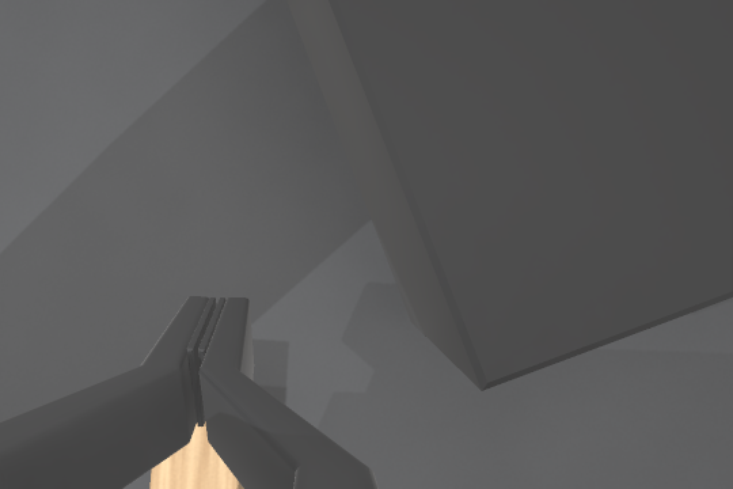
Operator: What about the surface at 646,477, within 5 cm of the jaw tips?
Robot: nope
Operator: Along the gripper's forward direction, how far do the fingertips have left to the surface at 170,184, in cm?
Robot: 5.1 cm
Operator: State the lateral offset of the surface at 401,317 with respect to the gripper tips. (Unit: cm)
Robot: 3.6 cm right
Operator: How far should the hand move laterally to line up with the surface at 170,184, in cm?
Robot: 2.4 cm left
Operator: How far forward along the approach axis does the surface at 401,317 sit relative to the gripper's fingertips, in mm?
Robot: 34 mm
